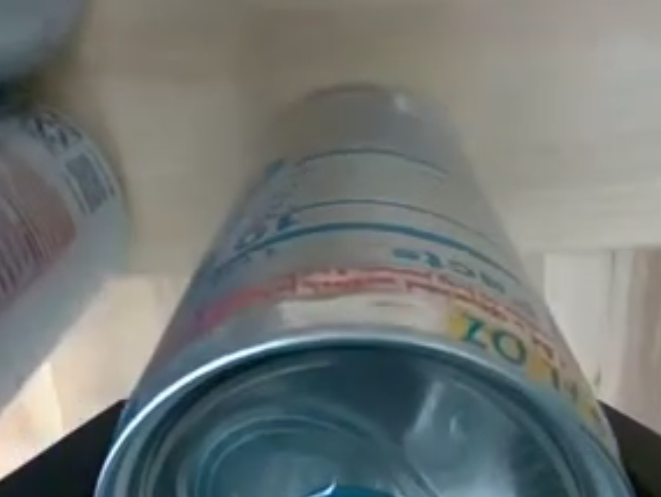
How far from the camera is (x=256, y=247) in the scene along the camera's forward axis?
0.089m

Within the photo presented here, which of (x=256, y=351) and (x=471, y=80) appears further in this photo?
(x=471, y=80)

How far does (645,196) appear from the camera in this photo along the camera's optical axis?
0.196m

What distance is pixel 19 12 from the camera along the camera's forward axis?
0.152 m

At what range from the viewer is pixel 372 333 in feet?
0.225

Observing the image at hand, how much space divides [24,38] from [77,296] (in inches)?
2.31

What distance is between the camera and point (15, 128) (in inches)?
6.72

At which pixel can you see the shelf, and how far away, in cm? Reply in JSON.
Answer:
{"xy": [532, 89], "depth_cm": 18.9}

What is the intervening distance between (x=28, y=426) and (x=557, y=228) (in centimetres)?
21.2

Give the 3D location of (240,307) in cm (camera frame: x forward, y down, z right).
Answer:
(7.6, 0.6, -0.9)

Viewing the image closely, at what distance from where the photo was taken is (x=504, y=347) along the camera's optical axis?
0.237ft

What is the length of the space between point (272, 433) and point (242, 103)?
133 millimetres

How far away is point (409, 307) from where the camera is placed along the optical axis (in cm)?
7.3

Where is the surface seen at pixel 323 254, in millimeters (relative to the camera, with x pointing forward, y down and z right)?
(83, 1, -1)

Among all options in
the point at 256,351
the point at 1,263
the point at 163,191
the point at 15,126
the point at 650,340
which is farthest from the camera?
the point at 650,340

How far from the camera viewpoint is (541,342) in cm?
7.8

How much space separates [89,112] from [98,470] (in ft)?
0.465

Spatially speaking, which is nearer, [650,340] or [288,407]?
[288,407]
